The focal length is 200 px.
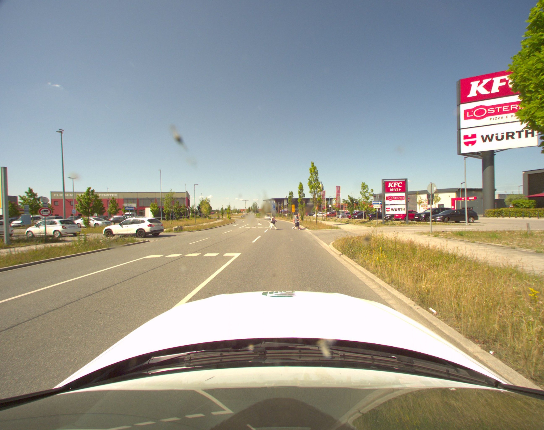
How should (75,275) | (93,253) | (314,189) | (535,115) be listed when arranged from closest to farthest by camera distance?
(535,115) → (75,275) → (93,253) → (314,189)

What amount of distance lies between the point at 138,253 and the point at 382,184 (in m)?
20.1

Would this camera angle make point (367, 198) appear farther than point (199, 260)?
Yes

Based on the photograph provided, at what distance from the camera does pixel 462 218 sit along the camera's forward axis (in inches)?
846

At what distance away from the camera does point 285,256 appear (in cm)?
737

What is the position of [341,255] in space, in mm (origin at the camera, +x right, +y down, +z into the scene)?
(2239, 1405, 6884)

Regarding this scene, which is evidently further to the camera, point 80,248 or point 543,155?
point 80,248

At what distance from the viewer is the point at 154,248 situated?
406 inches

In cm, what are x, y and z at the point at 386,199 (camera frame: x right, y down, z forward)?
(1066, -137, 1968)

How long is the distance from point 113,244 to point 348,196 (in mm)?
31229

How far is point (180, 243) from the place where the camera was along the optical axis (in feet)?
38.5

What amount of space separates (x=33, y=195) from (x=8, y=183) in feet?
93.0

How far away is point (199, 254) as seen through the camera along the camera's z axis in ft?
26.1

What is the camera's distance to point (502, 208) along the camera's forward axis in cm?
3019

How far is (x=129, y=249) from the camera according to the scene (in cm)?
1044

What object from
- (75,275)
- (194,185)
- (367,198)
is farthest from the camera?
(194,185)

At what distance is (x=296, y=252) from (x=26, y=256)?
10188mm

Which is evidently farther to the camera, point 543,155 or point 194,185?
point 194,185

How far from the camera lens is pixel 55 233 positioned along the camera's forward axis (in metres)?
13.7

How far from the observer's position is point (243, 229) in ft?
68.7

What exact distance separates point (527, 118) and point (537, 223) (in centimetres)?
2620

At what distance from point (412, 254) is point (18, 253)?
1587cm

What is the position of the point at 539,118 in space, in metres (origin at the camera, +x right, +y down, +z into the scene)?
(2.80, -1.00, 2.16)
